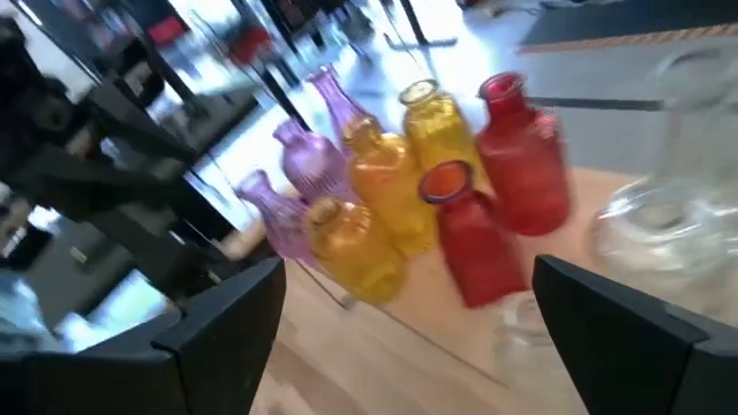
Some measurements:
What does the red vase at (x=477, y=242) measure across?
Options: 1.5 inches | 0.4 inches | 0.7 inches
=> 1.5 inches
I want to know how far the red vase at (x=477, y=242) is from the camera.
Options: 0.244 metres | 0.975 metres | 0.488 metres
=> 0.244 metres
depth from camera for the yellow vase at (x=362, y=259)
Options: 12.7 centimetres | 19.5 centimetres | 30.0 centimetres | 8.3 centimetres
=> 30.0 centimetres
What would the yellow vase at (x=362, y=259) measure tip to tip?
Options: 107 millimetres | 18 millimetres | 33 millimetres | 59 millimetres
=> 107 millimetres
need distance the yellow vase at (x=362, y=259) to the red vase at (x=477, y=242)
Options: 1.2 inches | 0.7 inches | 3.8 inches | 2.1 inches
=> 3.8 inches
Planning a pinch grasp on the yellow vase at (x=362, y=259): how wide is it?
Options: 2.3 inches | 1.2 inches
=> 2.3 inches
